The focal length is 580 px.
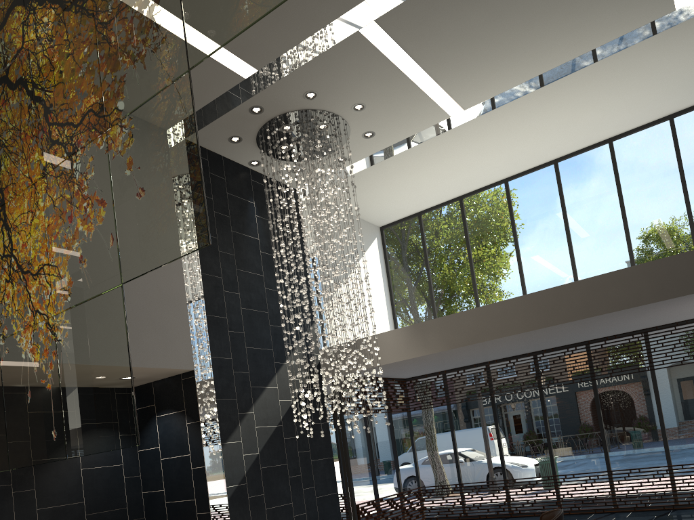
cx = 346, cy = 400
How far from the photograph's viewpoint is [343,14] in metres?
5.94

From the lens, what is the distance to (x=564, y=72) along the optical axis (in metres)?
7.45

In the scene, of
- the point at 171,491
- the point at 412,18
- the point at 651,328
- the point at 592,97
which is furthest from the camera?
the point at 651,328

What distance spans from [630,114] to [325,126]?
469 cm

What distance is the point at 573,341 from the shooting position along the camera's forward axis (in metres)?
9.39

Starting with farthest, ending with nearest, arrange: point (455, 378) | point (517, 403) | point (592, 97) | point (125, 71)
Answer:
point (455, 378)
point (517, 403)
point (592, 97)
point (125, 71)

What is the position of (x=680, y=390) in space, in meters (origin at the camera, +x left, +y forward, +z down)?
(-5.04, 8.84, -0.15)

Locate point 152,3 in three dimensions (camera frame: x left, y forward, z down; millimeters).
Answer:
(644, 1932, -1315)

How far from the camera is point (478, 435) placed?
10674 millimetres

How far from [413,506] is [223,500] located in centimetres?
478

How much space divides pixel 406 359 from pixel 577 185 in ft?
13.8

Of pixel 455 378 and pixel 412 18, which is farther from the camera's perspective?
pixel 455 378

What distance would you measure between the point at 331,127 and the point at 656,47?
4.13m

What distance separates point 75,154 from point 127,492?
6.17 meters

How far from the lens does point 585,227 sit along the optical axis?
31.5 feet

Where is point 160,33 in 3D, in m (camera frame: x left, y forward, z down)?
(0.61, 1.91, -1.20)

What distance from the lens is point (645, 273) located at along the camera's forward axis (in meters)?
7.02

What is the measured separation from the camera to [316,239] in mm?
7446

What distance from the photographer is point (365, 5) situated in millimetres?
5853

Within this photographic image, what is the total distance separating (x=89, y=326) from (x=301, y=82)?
234 inches

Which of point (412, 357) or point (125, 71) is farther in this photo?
point (412, 357)

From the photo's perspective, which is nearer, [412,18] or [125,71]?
[125,71]

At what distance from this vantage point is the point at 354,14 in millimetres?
5961
